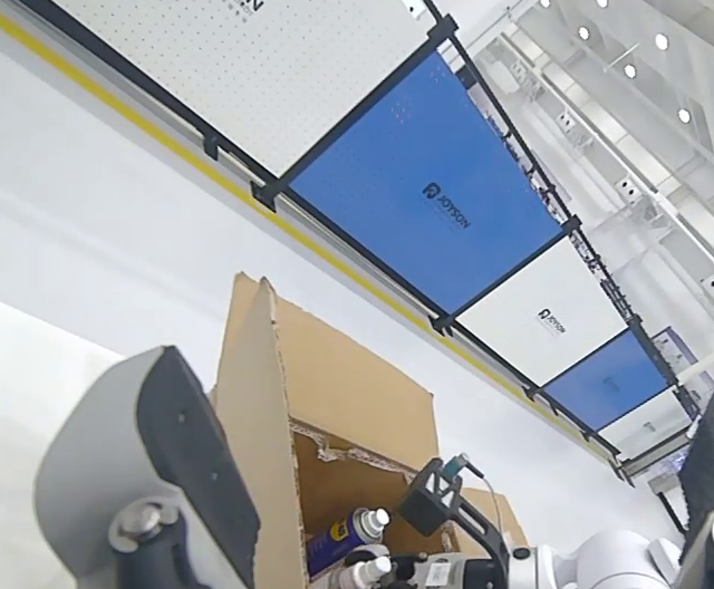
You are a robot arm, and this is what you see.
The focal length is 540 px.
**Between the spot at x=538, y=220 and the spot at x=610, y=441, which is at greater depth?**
The spot at x=610, y=441.

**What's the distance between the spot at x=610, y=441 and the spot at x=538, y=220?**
3.06 metres.

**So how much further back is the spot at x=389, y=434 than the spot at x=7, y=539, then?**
0.16 metres.

